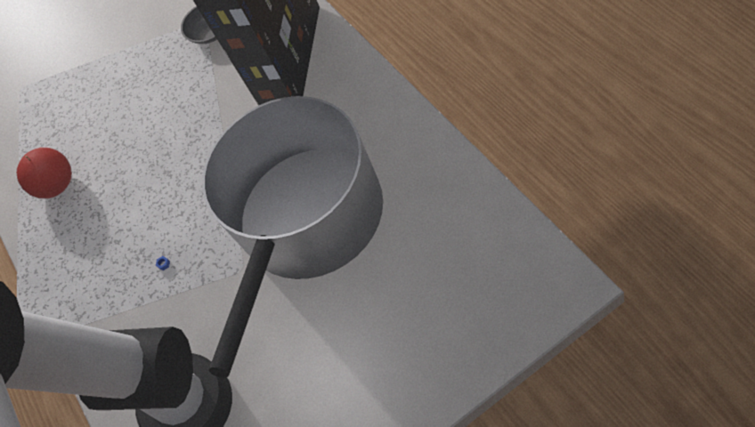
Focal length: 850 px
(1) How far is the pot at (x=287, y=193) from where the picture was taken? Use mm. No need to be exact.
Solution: 1127 mm
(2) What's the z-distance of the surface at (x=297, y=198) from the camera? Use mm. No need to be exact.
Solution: 1119 mm
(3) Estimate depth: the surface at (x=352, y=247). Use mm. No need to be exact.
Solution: 1037 mm
